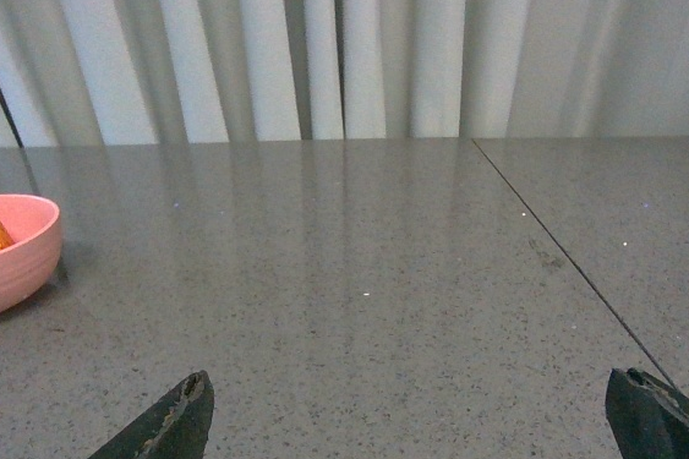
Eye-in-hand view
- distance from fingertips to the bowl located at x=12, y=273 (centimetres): 30.3
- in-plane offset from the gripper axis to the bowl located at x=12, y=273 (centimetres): left by 22.5 / down by 8.3
